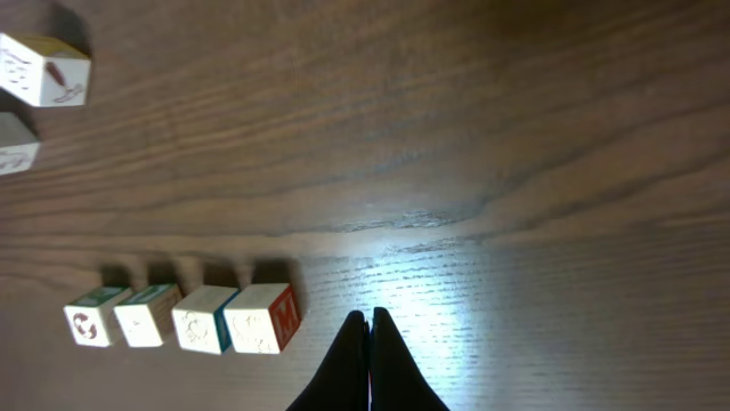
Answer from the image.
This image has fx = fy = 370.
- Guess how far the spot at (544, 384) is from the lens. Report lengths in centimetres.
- 20.4cm.
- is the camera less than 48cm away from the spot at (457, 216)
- Yes.
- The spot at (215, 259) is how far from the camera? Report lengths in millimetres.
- 243mm.
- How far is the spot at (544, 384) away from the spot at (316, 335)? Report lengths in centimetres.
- 13.6cm.
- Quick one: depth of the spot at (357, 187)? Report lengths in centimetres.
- 20.1cm.
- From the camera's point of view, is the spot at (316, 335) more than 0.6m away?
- No.
